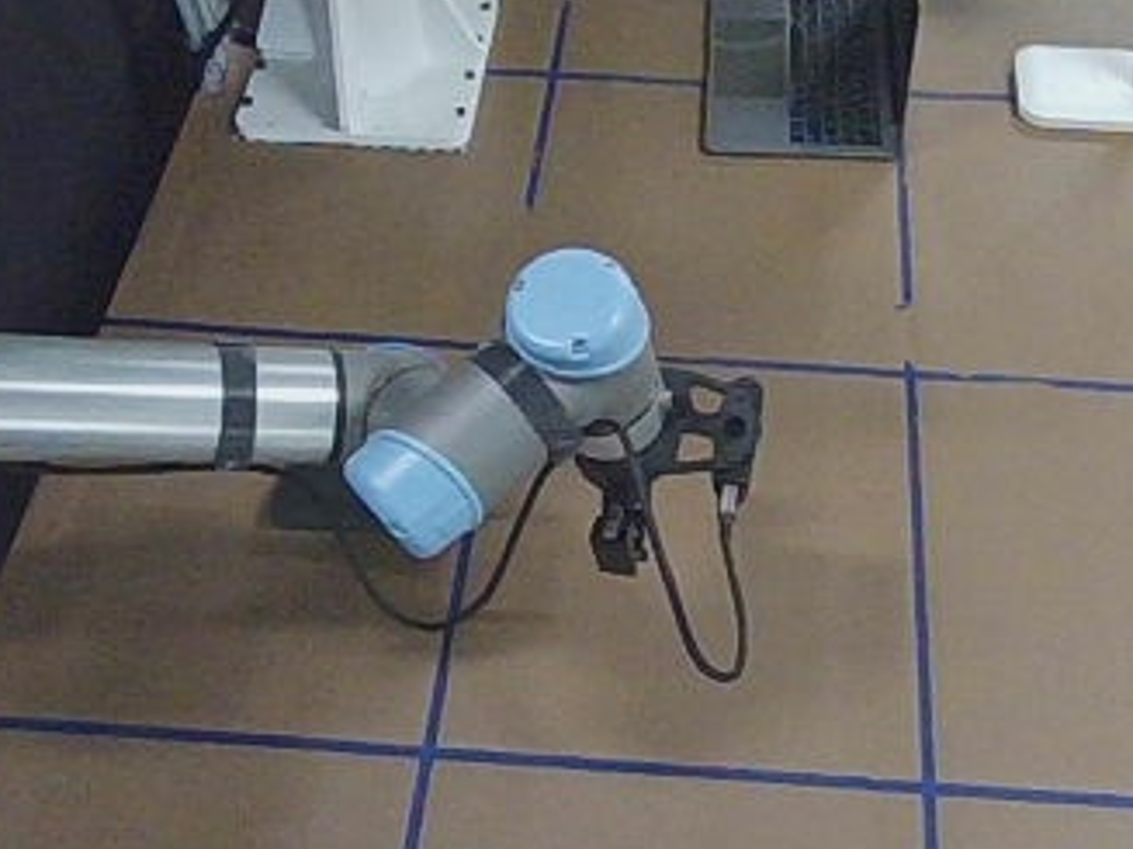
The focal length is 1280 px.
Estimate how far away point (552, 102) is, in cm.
145.6
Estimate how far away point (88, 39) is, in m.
1.39
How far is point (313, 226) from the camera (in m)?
1.35
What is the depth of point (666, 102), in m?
1.46
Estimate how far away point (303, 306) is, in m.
1.28
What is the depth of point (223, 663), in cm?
106.7
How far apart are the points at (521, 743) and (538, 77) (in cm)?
78.7
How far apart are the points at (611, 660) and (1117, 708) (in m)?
0.42
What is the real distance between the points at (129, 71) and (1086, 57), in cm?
111.9
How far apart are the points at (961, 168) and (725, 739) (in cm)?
69.8
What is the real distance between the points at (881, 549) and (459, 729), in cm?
39.3
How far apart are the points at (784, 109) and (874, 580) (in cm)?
57.9
